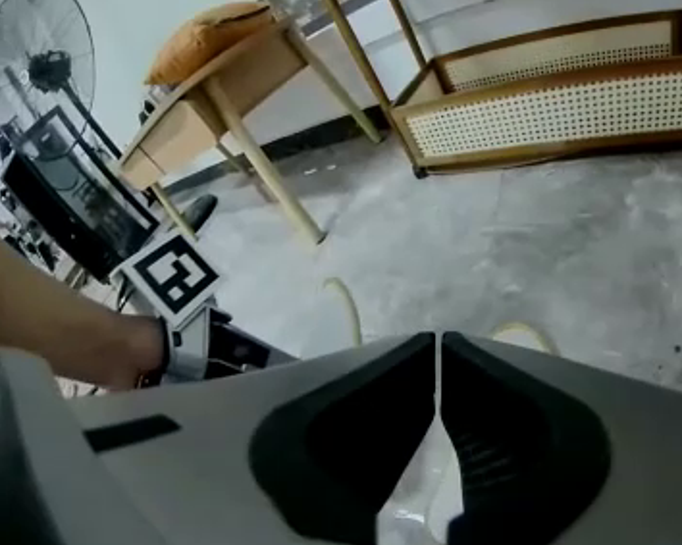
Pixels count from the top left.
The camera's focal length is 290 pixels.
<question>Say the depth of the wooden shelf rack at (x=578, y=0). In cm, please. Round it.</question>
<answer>30 cm</answer>
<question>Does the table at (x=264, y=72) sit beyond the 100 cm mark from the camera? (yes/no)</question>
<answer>no</answer>
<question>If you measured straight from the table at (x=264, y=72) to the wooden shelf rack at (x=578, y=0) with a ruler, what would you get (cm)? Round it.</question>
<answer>76 cm</answer>
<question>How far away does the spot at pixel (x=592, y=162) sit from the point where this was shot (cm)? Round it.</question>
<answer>37 cm</answer>
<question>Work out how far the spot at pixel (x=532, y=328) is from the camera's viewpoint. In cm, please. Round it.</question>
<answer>33 cm</answer>
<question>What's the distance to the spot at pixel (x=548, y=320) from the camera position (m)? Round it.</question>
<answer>0.32 m</answer>
